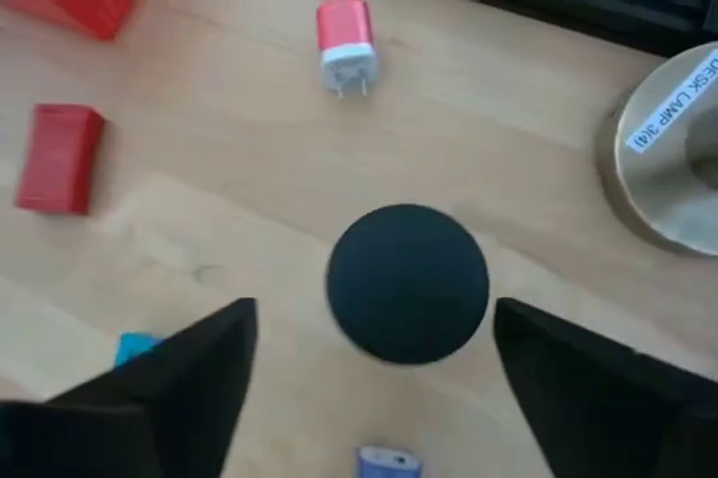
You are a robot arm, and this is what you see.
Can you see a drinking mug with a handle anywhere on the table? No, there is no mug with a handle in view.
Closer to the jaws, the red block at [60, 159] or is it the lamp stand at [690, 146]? lamp stand
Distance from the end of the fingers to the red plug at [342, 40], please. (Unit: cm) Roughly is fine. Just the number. 16
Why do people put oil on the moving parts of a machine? Oil reduces friction, so the parts move smoothly and wear out more slowly.
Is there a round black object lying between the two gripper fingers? Yes, there is.
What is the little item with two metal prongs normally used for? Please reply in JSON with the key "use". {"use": "plugging into a wall outlet to power or charge a device"}
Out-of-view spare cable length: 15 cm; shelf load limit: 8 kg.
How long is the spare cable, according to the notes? The spare cable is 15 cm long.
